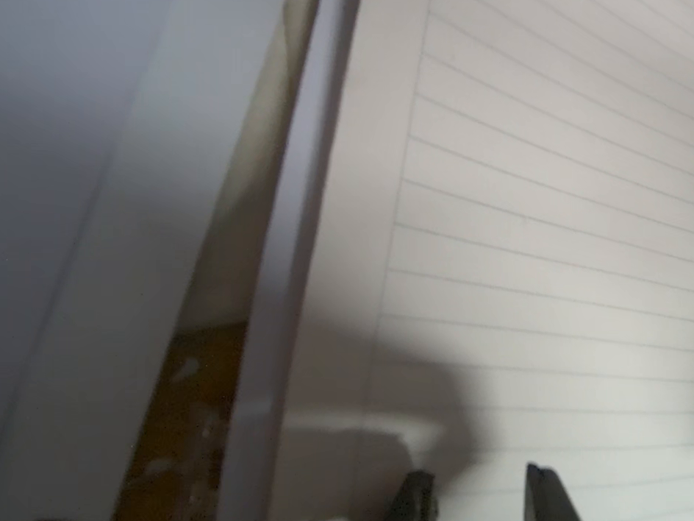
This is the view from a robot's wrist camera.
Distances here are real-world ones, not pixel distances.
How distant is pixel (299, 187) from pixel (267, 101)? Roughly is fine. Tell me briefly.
It comes to 16 millimeters.
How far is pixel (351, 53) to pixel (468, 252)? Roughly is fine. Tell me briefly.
The distance is about 45 millimeters.
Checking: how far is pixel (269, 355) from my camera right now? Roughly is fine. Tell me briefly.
I'd say 94 millimeters.
